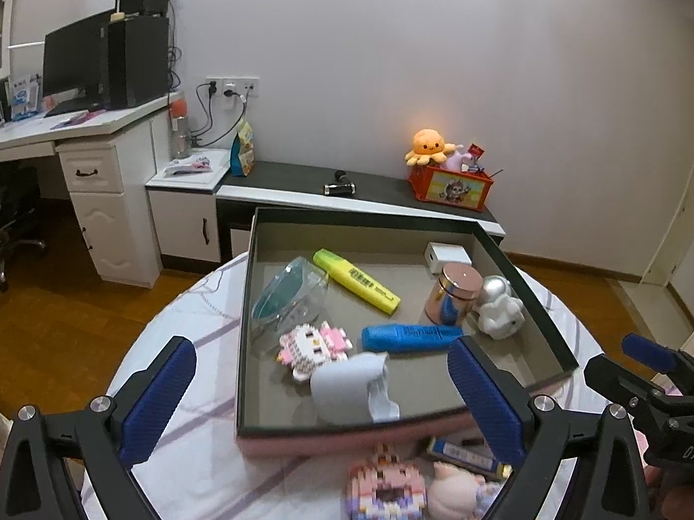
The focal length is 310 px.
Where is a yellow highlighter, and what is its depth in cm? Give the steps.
Position in the image: (356, 278)
Edge pixels: (314, 253), (397, 309)
Size in pixels = sqrt((397 - 314)**2 + (309 - 253)**2) = 100 px
Actual size ~ 10.3 cm
Distance from the camera = focal length * actual size / size in pixels = 310 * 10.3 / 100 = 31.9 cm
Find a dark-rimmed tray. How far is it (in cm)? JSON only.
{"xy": [242, 320], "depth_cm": 20.7}
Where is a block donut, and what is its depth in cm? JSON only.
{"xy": [386, 487], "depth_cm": 14.5}
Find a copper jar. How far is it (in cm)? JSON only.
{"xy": [455, 293], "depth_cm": 25.8}
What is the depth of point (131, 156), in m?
0.895
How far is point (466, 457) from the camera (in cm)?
16.3
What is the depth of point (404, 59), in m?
1.056
